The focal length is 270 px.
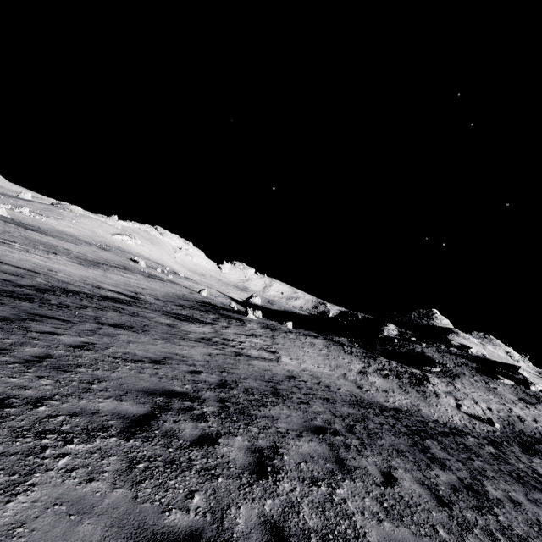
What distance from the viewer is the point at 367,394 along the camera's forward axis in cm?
1688

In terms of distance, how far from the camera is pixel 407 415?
14703 mm

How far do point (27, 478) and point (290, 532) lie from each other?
296 cm

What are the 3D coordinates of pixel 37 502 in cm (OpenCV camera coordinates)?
(-219, 218, 255)

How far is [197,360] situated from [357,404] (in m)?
7.89

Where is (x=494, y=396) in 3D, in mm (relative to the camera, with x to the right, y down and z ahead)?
(23182, 13016, 28047)

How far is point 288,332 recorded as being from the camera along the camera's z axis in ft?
96.8

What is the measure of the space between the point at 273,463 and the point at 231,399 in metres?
2.89

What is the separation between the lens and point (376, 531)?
386 cm

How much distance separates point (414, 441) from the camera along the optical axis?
9578 mm

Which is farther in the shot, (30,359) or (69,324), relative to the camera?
(69,324)

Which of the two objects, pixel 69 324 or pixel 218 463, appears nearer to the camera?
pixel 218 463

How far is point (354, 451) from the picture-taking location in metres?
6.64

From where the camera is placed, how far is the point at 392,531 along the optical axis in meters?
3.99

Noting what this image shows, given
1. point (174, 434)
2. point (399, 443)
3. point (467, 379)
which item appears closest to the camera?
point (174, 434)

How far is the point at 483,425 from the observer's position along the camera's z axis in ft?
63.0

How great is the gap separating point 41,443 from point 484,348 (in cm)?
8136

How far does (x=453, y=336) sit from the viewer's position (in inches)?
2185

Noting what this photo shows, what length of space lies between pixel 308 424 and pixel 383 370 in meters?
20.3

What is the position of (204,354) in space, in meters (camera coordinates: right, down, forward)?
(-2.95, 3.70, 12.02)

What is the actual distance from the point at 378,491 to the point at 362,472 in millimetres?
587

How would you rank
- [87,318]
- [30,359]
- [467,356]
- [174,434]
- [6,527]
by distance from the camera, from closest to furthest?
[6,527]
[174,434]
[30,359]
[87,318]
[467,356]
